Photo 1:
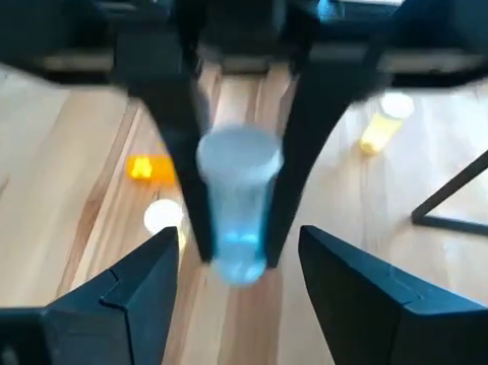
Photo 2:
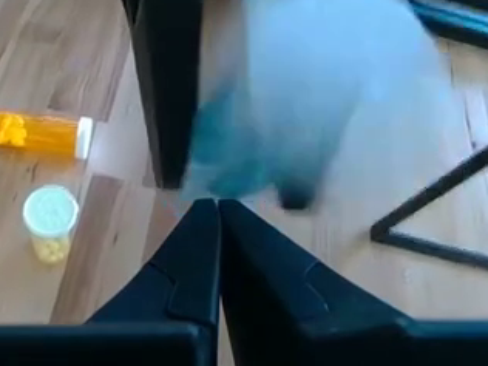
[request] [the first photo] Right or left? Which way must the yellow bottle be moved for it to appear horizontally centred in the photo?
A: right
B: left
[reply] B
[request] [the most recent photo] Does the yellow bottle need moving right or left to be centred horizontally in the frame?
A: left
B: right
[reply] B
